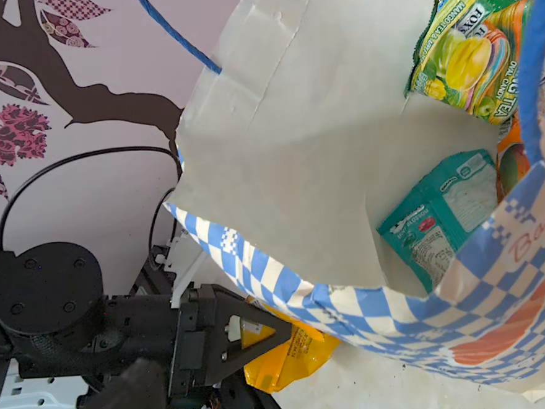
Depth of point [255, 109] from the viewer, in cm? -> 32.9 cm
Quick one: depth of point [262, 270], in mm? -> 199 mm
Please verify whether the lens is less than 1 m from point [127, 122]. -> Yes
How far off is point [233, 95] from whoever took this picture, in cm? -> 31.6 cm
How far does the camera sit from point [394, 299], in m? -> 0.136 m
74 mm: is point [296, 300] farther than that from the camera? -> Yes
